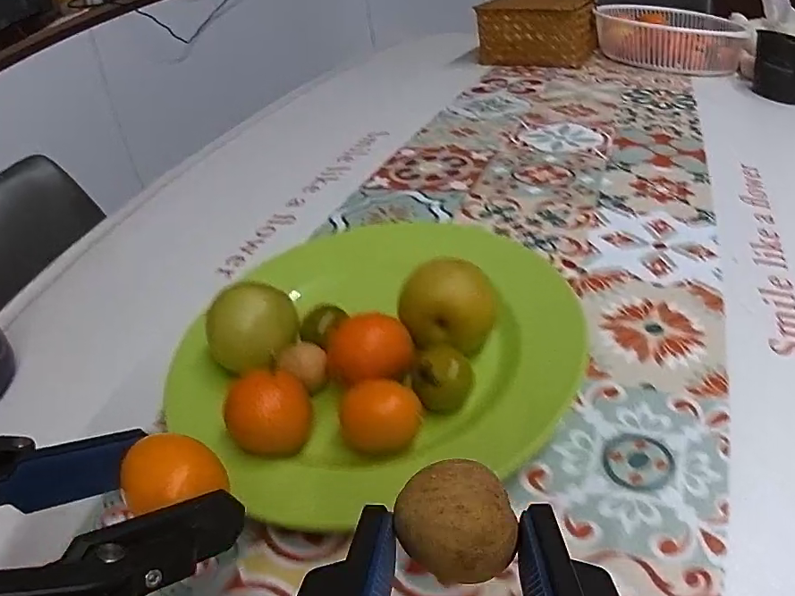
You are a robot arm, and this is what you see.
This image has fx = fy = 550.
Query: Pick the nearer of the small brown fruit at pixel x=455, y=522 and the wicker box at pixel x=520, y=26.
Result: small brown fruit
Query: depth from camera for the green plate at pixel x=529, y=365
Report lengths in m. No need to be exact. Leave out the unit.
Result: 0.26
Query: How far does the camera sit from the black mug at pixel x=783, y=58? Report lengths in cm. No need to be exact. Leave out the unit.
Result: 56
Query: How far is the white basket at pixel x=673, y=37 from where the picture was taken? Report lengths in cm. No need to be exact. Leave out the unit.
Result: 63
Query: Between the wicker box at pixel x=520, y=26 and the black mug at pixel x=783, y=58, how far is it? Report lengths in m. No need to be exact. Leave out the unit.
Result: 0.38
